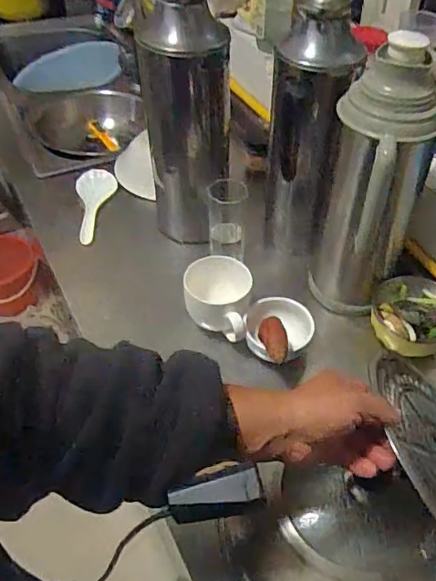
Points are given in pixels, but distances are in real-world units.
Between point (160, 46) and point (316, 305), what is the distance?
1.332 ft

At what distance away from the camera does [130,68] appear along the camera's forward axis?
4.508ft

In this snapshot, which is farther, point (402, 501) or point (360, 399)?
point (402, 501)

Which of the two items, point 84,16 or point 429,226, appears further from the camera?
point 84,16

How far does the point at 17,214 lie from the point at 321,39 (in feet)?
4.670

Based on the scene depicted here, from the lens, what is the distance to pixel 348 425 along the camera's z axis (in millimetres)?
404

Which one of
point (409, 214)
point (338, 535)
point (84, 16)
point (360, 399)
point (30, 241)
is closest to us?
point (360, 399)

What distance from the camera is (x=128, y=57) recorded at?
1401 millimetres

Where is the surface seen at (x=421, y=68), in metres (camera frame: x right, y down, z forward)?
(0.224, -0.238, 0.556)

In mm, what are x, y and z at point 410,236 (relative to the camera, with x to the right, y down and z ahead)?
(277, -75, 715)

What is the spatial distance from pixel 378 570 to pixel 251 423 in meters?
0.194

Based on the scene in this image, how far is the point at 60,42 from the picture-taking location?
1517 millimetres

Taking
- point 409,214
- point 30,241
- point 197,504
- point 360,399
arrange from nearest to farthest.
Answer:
point 197,504
point 360,399
point 409,214
point 30,241

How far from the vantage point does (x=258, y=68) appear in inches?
43.31

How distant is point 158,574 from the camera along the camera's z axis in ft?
3.790

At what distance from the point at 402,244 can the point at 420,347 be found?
16.0 centimetres

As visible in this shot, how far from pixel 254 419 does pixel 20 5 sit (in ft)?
4.779

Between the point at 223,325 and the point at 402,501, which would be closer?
the point at 402,501

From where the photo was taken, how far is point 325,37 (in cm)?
66.6

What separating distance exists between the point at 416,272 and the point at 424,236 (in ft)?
0.176

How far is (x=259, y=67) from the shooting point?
1092mm

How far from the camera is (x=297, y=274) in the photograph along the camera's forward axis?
0.859 metres

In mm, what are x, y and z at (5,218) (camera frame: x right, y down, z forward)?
(-706, -234, 1873)
